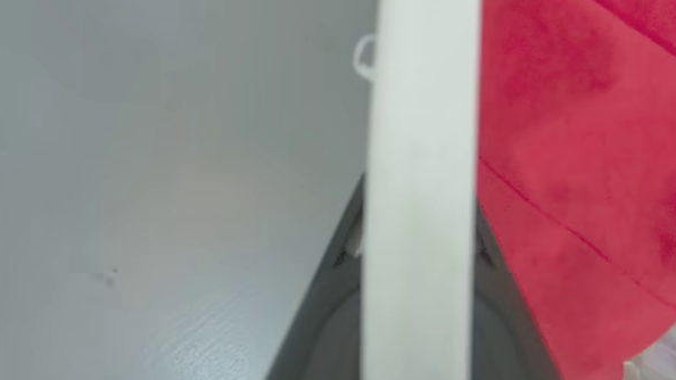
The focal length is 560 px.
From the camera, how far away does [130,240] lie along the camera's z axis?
0.233m

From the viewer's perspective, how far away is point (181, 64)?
21.2 cm

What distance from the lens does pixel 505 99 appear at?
0.123 m

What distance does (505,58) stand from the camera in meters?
0.124

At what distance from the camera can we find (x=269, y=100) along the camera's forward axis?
21.7 cm

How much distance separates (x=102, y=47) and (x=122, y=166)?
1.78 inches

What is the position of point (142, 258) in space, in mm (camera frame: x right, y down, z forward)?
(-78, 28, 236)

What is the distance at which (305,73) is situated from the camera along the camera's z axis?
21.6 centimetres

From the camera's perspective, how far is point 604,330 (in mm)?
124

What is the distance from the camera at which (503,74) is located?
0.124 meters

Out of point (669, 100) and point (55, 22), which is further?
point (55, 22)

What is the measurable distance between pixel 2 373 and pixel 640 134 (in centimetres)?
25.8

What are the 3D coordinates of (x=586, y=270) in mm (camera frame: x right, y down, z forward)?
(57, 18, 123)

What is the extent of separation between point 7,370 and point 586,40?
25.4 cm

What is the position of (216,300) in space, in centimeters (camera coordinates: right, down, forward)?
(-5.0, 4.7, 24.4)

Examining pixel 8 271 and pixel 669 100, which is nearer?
pixel 669 100

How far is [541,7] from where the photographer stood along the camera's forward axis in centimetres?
12.0

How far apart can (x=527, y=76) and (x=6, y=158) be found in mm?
195

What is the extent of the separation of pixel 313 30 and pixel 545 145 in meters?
0.117

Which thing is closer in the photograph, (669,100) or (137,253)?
(669,100)

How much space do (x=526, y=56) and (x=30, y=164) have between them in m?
0.188
